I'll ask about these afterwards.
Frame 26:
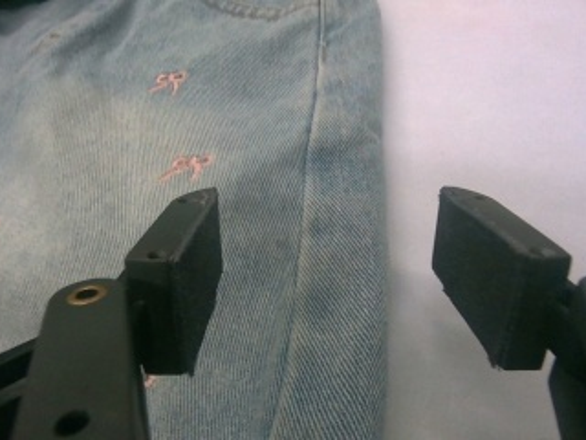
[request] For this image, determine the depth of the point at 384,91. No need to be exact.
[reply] around 6in
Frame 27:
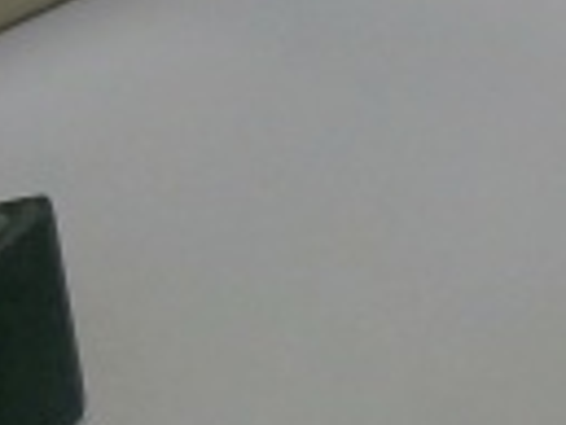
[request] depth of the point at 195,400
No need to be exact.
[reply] around 10in
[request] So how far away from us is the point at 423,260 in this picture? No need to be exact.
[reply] around 11in
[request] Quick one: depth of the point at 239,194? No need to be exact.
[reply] around 13in
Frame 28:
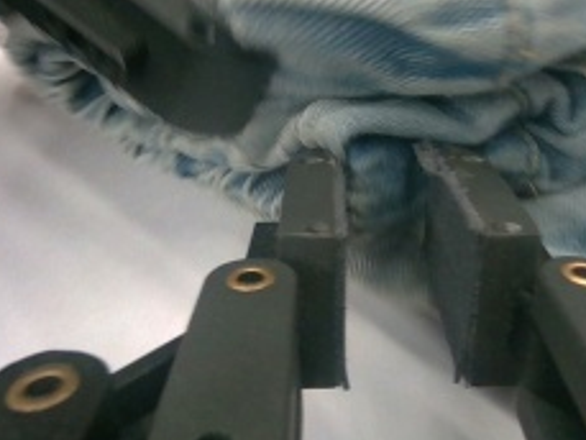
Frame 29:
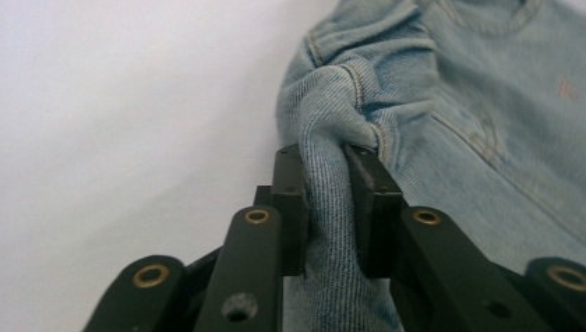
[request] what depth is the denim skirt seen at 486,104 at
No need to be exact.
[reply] around 7in
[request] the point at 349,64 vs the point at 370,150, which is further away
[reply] the point at 349,64
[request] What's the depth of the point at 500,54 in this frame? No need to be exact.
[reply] around 8in
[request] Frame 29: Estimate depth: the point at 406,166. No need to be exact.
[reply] around 6in
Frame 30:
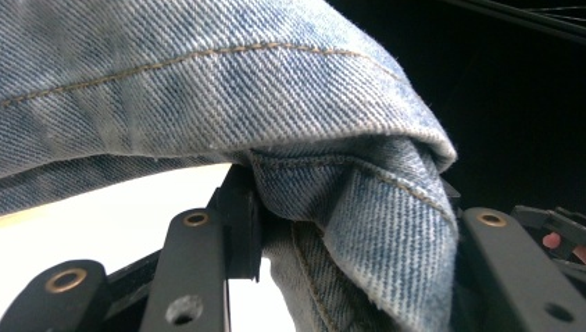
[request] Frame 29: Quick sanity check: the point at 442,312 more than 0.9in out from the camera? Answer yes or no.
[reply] yes
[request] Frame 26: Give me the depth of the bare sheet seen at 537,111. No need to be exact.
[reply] around 5in
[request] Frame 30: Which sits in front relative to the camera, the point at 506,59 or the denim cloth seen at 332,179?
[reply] the denim cloth seen at 332,179
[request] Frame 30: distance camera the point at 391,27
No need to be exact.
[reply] around 46in
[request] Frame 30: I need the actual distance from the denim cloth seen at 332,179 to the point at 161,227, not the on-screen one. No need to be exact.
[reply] around 13in
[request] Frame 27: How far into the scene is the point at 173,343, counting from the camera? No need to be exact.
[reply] around 11in
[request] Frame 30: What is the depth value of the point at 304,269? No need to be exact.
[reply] around 3in
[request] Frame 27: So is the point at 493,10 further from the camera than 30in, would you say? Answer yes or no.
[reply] no
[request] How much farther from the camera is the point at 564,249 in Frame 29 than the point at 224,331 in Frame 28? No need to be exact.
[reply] 3in
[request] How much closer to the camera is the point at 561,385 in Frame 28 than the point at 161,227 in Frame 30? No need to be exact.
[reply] 11in
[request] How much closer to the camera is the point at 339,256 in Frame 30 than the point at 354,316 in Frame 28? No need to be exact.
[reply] 2in
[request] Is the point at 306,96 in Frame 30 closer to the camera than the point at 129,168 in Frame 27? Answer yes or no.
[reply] yes
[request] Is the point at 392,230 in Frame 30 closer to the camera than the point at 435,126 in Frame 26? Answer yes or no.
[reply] yes
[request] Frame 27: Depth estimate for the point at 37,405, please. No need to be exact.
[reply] around 3in
